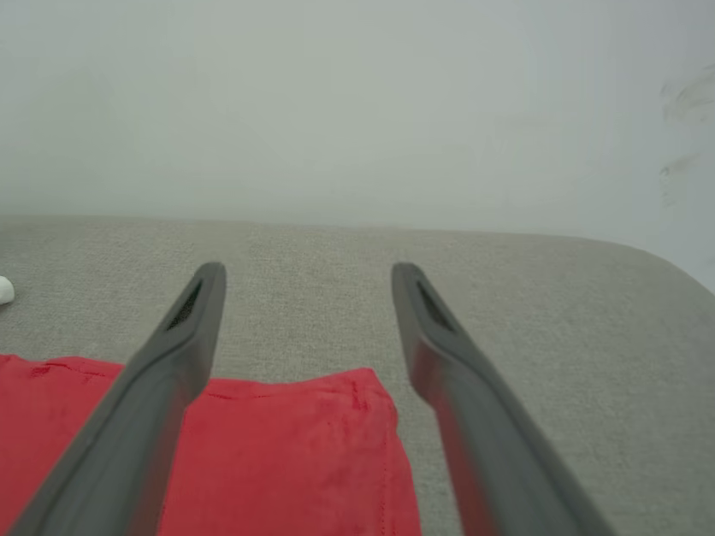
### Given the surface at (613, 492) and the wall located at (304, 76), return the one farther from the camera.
The wall located at (304, 76) is more distant.

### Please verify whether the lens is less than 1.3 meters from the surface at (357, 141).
Yes.

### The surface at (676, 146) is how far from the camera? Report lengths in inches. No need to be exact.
Depth: 21 inches.

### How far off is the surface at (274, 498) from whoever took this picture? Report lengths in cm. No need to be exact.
Approximately 19 centimeters.

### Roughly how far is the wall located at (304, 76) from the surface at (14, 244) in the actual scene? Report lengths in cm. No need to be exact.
That's roughly 35 centimeters.

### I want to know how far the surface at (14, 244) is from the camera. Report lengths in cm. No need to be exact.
I'd say 34 centimeters.

